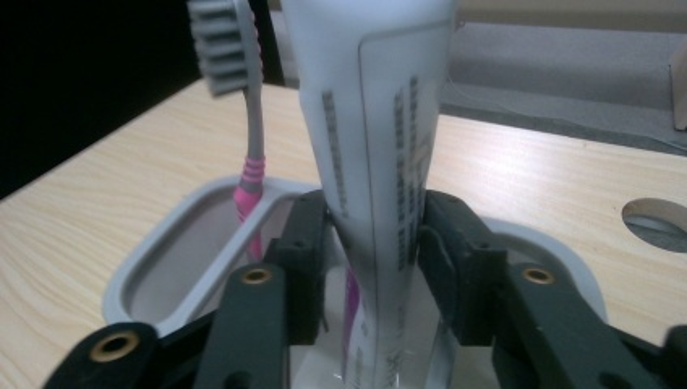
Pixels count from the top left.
Q1. depth of the pink-and-grey toothbrush @ 256,120
In cm, please.
A1. 12.4

Q2. How far does the camera sit from the surface at 39,76, in cm?
A2. 72.6

Q3. quick q: the grey oval holder @ 153,268 under 18 centimeters from the cam? (Y/N)
A3. Y

Q4. camera distance: the surface at 222,281 less than the white plastic toothpaste tube @ 373,162? (Y/N)
A4. N

Q5. Less than 200 centimeters from the camera: is that where the surface at 608,138 is? (Y/N)
A5. Y

